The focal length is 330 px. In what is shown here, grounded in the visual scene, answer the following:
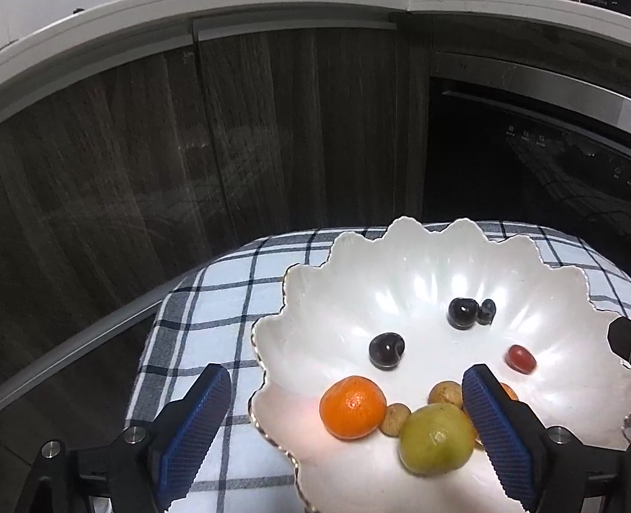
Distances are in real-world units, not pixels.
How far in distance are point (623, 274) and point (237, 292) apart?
48.9 cm

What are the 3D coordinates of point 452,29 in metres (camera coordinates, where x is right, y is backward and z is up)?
(0.223, -0.435, 0.399)

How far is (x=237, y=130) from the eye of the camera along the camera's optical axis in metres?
0.420

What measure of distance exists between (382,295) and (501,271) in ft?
0.389

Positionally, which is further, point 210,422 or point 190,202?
point 190,202

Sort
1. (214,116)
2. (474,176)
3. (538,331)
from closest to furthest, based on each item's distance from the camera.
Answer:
(538,331) < (214,116) < (474,176)

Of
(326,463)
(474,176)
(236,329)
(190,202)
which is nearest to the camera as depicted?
(326,463)

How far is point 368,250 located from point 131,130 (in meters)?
0.311

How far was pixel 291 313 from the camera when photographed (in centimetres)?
24.9

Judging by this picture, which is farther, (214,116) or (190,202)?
(190,202)

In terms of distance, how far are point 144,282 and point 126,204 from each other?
118 millimetres

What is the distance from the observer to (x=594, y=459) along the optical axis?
1.81 inches

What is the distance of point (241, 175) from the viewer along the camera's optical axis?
1.494 ft

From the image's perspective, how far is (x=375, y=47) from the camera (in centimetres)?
48.1

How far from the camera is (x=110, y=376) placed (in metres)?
0.433

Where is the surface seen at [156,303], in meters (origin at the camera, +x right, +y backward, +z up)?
(-0.239, -0.451, -0.066)

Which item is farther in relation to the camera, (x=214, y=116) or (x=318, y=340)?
(x=214, y=116)

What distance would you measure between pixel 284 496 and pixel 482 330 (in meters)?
0.218

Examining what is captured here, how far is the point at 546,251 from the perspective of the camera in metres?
0.344

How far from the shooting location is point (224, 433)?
0.723 ft

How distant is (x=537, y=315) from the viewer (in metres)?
0.250

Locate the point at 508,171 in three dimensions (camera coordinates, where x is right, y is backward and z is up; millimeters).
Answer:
(327, -485, 152)

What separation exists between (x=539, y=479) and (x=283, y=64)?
0.493 m
